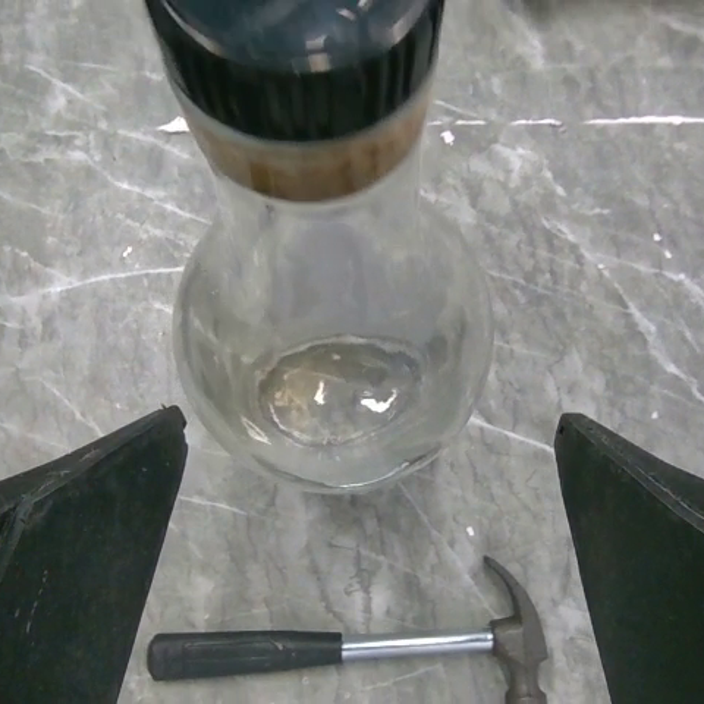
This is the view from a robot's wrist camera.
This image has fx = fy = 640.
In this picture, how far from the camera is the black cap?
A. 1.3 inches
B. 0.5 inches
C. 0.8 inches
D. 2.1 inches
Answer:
D
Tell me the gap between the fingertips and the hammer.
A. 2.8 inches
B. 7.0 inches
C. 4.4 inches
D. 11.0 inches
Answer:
B
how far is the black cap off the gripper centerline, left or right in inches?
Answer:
0.1 inches to the left
